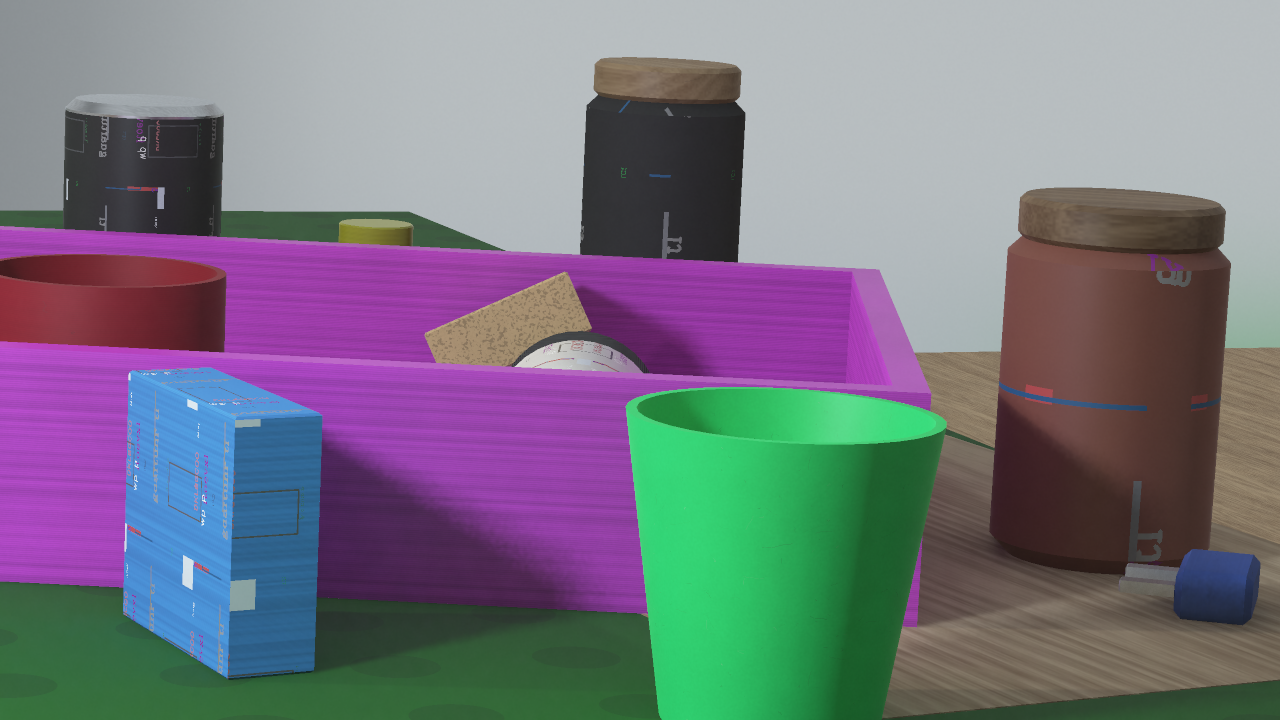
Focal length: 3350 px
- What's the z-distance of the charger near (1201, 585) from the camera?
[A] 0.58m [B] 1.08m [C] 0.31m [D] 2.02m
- [B] 1.08m
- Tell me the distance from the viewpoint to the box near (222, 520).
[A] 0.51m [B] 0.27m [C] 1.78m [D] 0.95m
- [D] 0.95m
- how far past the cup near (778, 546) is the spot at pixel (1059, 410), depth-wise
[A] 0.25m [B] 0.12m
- [A] 0.25m
